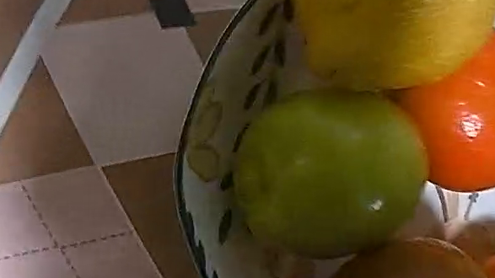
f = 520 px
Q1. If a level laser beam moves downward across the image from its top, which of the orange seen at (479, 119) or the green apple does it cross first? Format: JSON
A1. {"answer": "the orange"}

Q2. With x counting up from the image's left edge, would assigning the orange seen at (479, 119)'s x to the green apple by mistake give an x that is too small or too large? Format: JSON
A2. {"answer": "too large"}

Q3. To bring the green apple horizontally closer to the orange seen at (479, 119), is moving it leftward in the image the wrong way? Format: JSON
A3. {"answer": "yes"}

